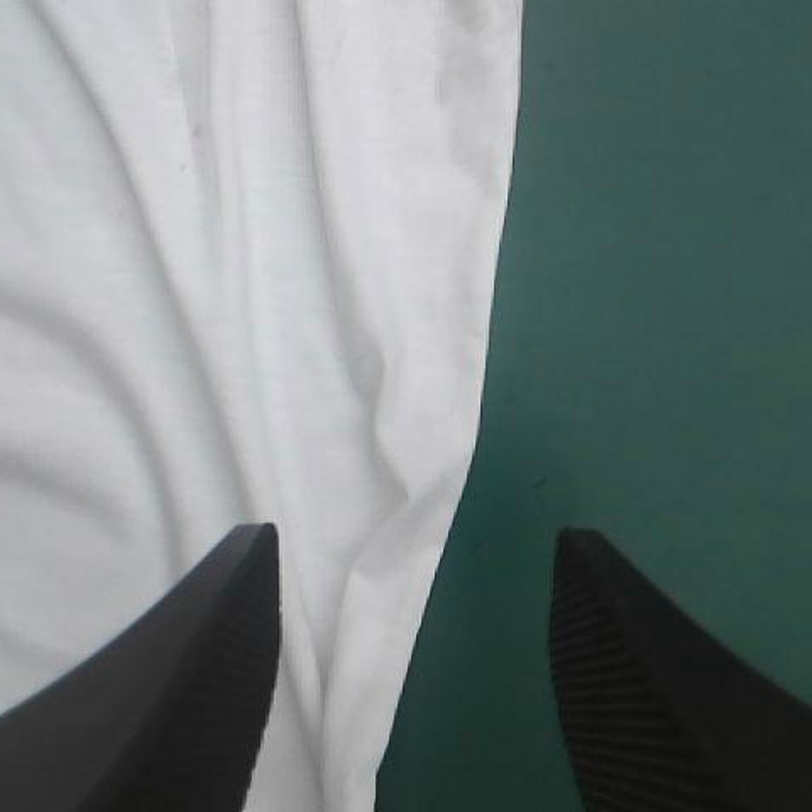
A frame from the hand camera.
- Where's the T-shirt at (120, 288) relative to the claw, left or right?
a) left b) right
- a
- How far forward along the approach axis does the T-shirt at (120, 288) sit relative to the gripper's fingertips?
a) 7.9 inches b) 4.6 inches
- a
